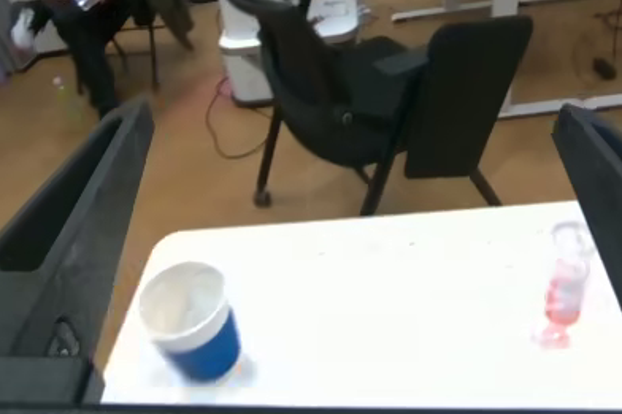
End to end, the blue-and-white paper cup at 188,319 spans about 9.8 centimeters.
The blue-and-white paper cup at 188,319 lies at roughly 42.6 centimeters from the camera.
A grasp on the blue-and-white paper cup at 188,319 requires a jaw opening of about 6.4 centimeters.
